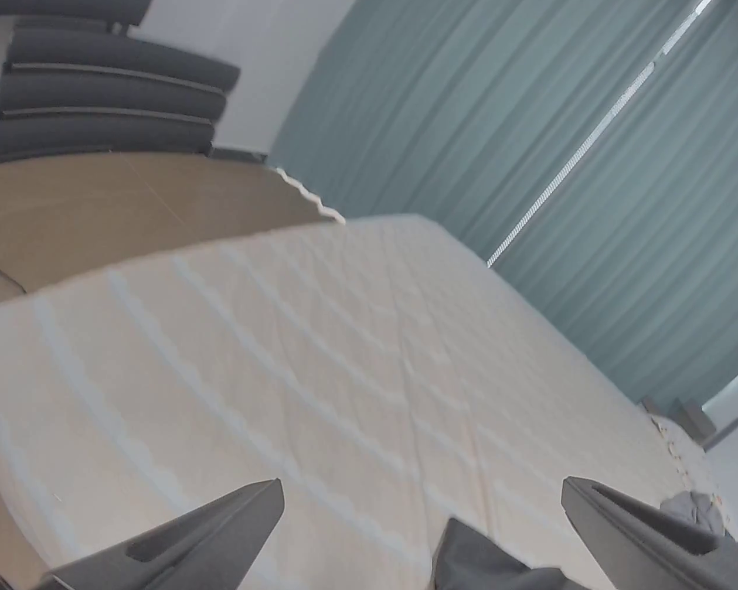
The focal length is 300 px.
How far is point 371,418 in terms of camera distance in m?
0.312

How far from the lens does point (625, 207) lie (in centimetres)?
121.7

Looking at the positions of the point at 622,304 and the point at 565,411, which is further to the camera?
the point at 622,304

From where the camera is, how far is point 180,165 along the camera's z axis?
1.517 metres

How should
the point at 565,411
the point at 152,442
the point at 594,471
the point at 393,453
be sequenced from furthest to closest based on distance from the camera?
the point at 565,411
the point at 594,471
the point at 393,453
the point at 152,442

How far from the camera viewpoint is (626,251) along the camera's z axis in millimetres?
1263

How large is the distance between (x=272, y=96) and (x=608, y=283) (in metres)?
2.264

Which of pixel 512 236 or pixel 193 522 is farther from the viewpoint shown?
pixel 512 236

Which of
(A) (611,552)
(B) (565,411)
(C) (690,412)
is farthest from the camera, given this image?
(C) (690,412)

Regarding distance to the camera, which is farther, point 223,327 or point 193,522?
point 223,327

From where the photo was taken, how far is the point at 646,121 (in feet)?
3.441

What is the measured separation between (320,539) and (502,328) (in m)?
0.713

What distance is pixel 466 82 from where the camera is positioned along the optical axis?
145.6 centimetres

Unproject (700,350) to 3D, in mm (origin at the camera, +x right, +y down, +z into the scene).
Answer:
(1929, 257, 1123)

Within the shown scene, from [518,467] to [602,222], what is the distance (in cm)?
151.3

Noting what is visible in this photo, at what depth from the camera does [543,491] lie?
338 millimetres

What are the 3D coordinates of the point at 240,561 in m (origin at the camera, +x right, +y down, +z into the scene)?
(-0.038, 0.069, 0.061)

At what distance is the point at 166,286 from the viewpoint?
29.5 centimetres

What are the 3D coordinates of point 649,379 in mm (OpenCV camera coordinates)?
(1691, 474, 1319)

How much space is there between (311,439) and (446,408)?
0.206m

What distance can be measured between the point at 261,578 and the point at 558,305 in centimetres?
176.4

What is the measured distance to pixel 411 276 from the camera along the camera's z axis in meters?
0.683

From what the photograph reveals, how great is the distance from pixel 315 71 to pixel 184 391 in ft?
7.302
